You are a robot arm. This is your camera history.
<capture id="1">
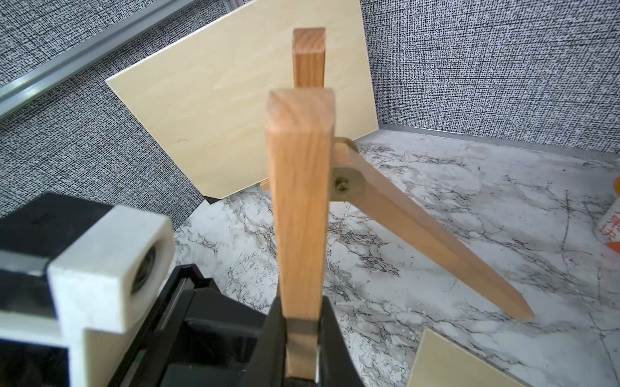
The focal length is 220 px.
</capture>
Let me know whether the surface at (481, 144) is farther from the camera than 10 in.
yep
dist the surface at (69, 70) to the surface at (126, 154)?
7.4 in
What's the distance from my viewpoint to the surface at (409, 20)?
16.4 in
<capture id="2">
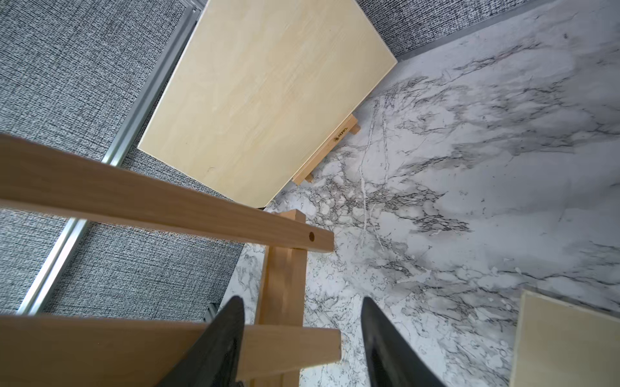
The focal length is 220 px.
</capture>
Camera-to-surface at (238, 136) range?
18.3 in
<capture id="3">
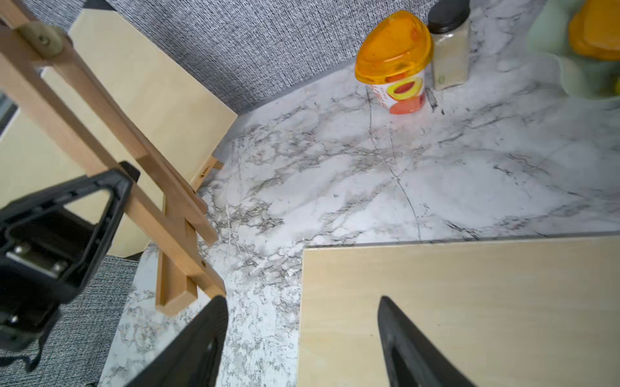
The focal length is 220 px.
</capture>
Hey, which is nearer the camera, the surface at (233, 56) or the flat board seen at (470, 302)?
the flat board seen at (470, 302)
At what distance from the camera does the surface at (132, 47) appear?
16.0 in
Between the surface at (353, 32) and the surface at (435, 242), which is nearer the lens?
the surface at (435, 242)
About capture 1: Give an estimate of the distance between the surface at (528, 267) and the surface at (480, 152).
9.2 in
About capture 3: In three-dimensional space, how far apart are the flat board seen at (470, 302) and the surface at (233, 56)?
23.9 in
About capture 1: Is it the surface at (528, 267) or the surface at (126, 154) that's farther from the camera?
the surface at (126, 154)
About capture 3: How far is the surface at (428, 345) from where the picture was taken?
2.7 in
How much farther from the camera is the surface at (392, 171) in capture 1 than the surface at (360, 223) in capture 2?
4.0 in
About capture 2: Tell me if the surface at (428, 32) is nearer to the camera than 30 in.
yep
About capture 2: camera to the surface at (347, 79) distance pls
16.8 in
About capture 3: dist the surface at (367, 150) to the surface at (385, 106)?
2.9 in
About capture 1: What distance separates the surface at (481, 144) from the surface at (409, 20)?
11.1 in
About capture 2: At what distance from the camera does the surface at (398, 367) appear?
2.6 in
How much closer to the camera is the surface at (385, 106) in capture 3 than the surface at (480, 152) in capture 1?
3.5 in
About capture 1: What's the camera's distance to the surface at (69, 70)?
17.2 in
